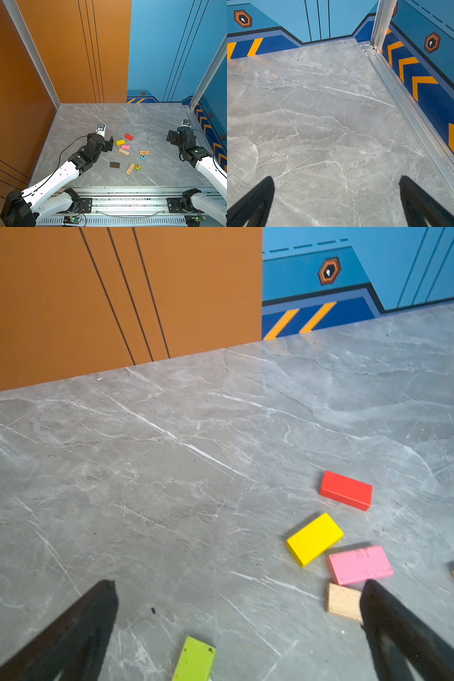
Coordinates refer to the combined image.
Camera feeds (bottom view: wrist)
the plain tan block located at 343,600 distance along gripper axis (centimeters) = 10
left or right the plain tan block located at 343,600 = right
